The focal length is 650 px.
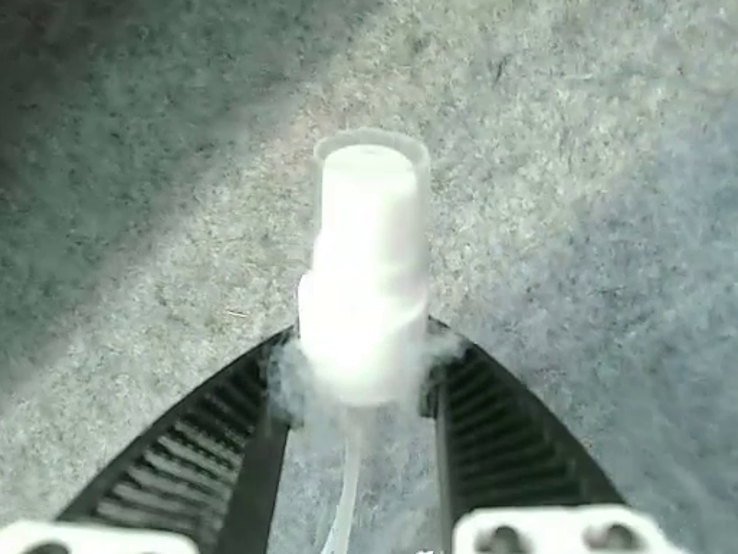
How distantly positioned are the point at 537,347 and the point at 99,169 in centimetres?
17.3

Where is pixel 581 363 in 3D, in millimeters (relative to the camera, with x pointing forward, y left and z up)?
(217, -69, -28)

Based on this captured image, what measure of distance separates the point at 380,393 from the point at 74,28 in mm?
206

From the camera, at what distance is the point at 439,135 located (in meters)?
0.22

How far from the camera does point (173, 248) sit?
241mm

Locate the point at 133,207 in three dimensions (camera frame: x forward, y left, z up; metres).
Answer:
(0.242, 0.090, 0.026)

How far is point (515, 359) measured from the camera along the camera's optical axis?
22.1cm

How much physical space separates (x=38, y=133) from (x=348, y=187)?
200 mm

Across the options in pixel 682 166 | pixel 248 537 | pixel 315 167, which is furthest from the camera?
pixel 315 167

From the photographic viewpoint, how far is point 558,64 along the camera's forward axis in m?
0.21

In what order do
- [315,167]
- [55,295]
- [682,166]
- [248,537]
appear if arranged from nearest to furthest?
[248,537] < [682,166] < [315,167] < [55,295]

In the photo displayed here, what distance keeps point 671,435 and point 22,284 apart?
24.3 cm

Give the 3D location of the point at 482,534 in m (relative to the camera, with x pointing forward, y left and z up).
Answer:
(0.078, -0.013, -0.030)

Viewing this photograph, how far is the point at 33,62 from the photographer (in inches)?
9.58

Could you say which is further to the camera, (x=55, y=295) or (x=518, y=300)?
(x=55, y=295)

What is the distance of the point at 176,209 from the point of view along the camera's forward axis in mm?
239

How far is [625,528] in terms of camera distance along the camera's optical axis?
7.9cm

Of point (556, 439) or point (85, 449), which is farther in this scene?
point (85, 449)

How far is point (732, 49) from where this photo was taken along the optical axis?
20.0cm

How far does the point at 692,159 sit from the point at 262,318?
152 millimetres

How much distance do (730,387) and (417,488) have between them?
0.346 feet

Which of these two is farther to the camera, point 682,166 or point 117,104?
point 117,104

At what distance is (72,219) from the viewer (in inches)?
9.74
